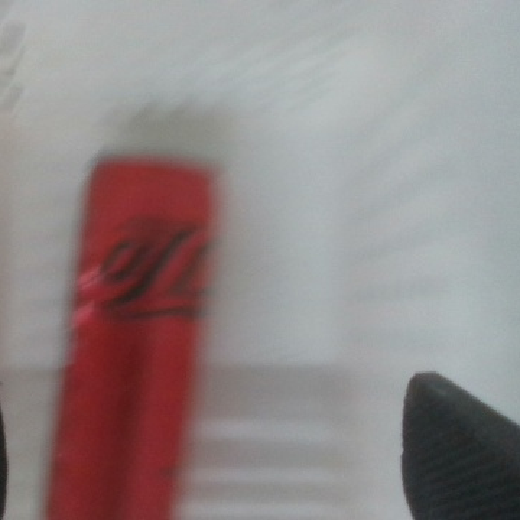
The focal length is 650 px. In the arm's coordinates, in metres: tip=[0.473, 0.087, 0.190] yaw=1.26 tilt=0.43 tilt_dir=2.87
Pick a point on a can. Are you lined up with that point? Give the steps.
Can: at (139, 332)
Going straight down, the gripper lands at: (203, 370)
Offset right in the image ~ -0.021 m
Offset up in the image ~ 0.014 m
Image right, in the arm's axes = (cos(yaw), sin(yaw)) = (cos(1.26), sin(1.26)) = (0.306, 0.952)
Image up, in the arm's axes = (-sin(yaw), cos(yaw)) = (-0.952, 0.306)
Move = offset right * image right + offset up * image up = -0.021 * (0.306, 0.952) + 0.014 * (-0.952, 0.306) = (-0.020, -0.016) m
Target = tip + move = (0.473, 0.087) + (-0.020, -0.016) = (0.453, 0.071) m
Length of the move = sqrt((-0.020)**2 + (-0.016)**2) = 0.026 m
Lined up (within 0.02 m)? 0.026 >= 0.02, so no
